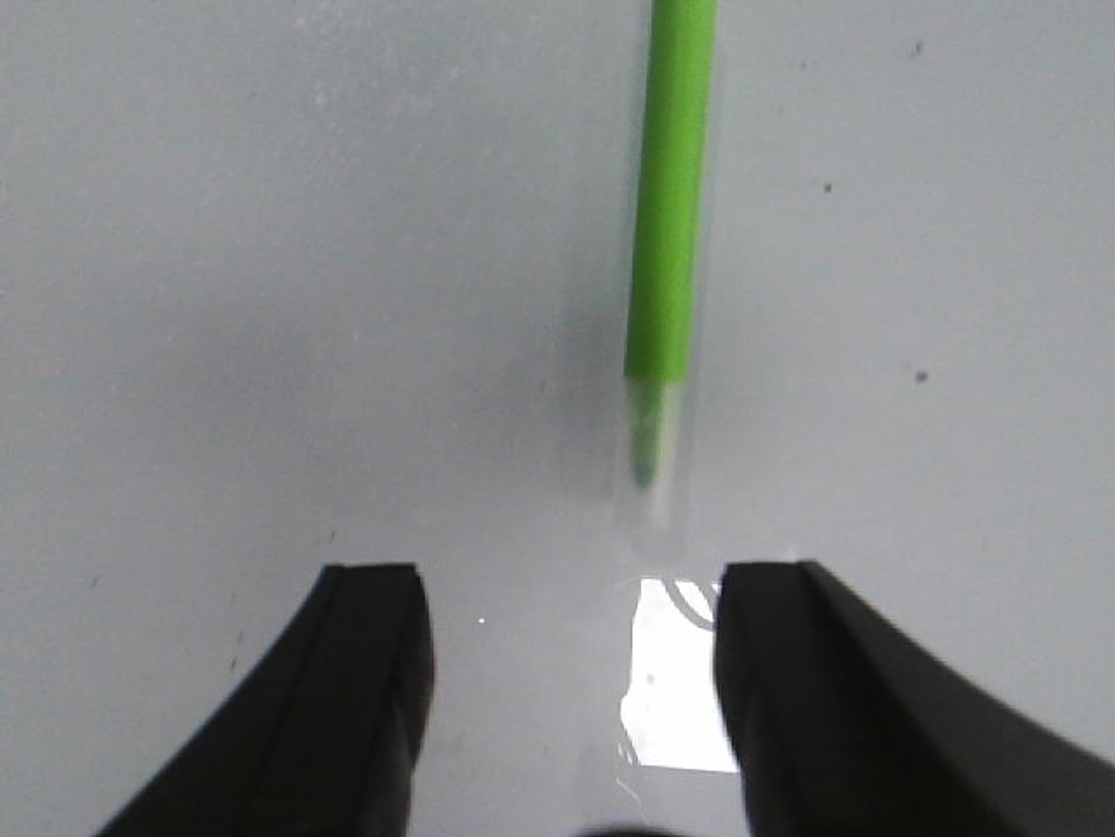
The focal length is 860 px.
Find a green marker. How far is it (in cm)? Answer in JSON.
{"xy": [680, 74], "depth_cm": 22.3}
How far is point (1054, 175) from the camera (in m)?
0.226
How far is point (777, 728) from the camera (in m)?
0.085
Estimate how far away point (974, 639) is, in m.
0.225
